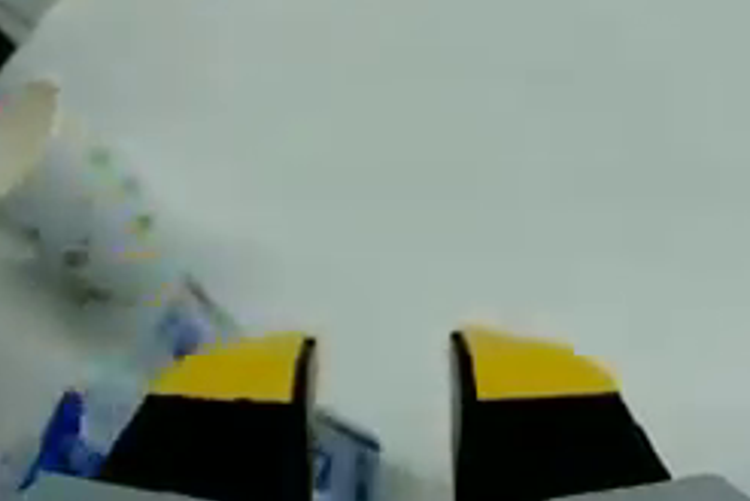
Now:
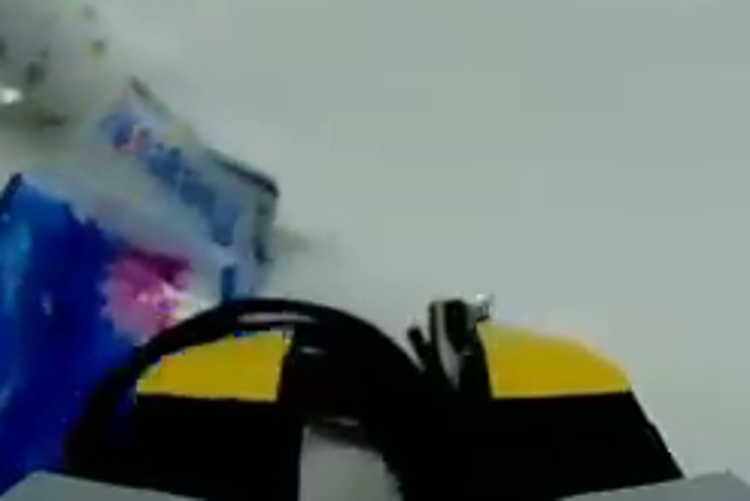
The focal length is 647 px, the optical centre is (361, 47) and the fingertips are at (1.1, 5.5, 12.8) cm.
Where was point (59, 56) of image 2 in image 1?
[100, 240]
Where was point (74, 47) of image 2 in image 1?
[117, 228]
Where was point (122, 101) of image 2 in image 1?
[180, 303]
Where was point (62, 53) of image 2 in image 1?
[104, 236]
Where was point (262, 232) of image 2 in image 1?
[365, 480]
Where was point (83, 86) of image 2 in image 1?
[130, 266]
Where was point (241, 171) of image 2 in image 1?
[341, 427]
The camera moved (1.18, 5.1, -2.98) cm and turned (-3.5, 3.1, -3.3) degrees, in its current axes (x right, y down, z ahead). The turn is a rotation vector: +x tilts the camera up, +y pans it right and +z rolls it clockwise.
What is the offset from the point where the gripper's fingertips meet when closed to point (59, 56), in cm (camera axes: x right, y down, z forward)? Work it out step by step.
Same point in image 1: (100, 240)
Lens distortion: too large to triangulate
Depth ≈ 25.4 cm
Right of the camera ≈ -12.9 cm
Down from the camera ≈ 0.4 cm
From the fingertips = (right, down, depth) - fingertips = (-12.9, 0.4, 25.4) - (1.1, 5.5, 12.8) = (-14.0, -5.1, 12.6) cm
Between the fingers? no
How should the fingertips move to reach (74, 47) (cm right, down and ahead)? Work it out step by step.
Same point in image 1: (117, 228)
Lens distortion: too large to triangulate
Depth ≈ 25.8 cm
Right of the camera ≈ -12.3 cm
Down from the camera ≈ 0.0 cm
From the fingertips = (right, down, depth) - fingertips = (-12.3, 0.0, 25.8) - (1.1, 5.5, 12.8) = (-13.4, -5.5, 13.0) cm
Between the fingers? no
